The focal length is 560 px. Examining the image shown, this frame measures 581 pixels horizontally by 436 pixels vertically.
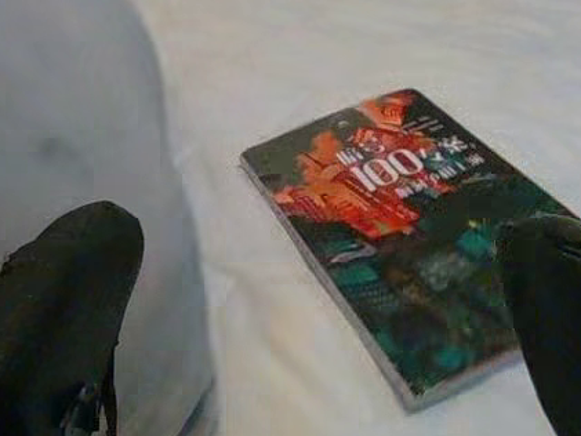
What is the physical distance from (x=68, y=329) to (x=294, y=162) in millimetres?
326

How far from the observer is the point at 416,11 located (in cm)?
59.3

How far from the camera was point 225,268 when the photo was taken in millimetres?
341

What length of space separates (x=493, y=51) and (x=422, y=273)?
0.993 ft

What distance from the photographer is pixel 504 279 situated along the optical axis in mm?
102

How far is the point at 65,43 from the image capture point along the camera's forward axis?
24.0cm

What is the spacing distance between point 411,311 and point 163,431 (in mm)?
140

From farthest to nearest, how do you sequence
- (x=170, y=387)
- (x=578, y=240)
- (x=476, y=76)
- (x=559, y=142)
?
(x=476, y=76), (x=559, y=142), (x=170, y=387), (x=578, y=240)

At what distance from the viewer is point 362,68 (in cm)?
50.9

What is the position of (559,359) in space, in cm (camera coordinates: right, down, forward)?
(3.8, 2.0, 8.2)

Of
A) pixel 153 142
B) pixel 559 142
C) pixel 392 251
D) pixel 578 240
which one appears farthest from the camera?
pixel 559 142

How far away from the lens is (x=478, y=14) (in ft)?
1.903

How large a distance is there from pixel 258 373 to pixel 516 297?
212mm

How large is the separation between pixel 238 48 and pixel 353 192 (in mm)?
253

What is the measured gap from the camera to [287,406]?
0.278 m

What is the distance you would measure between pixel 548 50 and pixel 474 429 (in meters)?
0.385

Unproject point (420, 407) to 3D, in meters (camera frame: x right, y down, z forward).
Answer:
(0.063, 0.092, 0.279)

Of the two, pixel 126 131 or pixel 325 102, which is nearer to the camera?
pixel 126 131

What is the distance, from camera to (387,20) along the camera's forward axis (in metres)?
0.582

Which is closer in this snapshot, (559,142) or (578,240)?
(578,240)

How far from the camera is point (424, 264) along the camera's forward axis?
0.317 metres

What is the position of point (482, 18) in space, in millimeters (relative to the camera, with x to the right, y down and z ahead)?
(196, -204, 574)

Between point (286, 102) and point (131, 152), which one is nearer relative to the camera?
point (131, 152)
